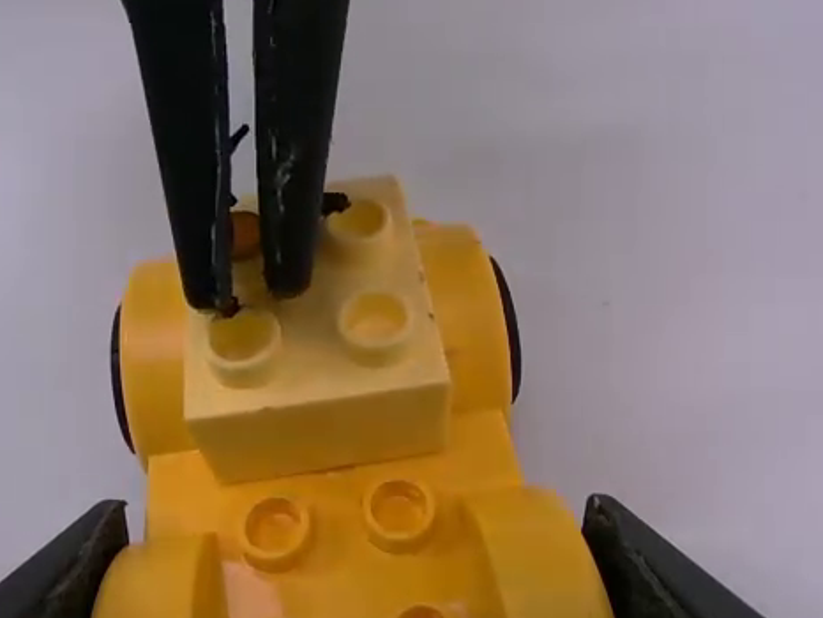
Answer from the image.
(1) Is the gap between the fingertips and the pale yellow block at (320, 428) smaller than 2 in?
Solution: Yes.
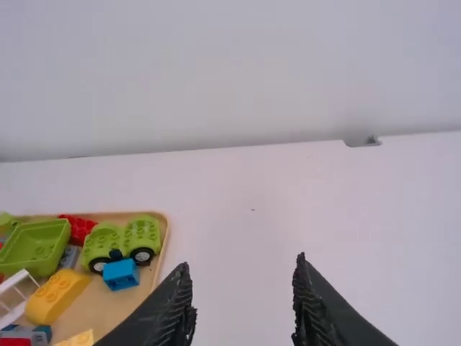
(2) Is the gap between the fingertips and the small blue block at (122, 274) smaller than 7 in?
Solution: No.
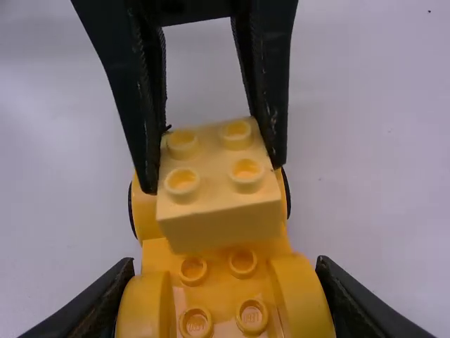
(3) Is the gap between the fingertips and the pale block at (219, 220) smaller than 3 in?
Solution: Yes.
